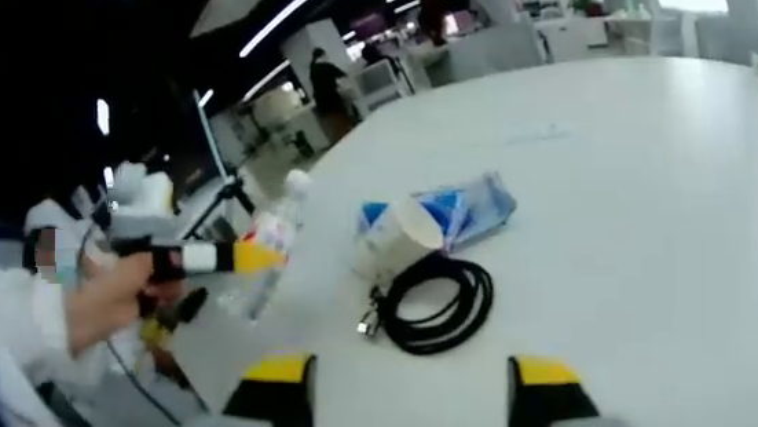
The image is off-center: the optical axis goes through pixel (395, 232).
Operator: Report x, y, z in m for the white paper cup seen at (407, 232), relative to the camera, with axes x right, y down, z forward.
Robot: (0.001, 0.000, 0.258)
Operator: Please provide the camera-relative position of the bottle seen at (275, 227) as an (x, y, z) triple in m, using the convention x right, y down, z forward.
Robot: (-0.134, -0.004, 0.274)
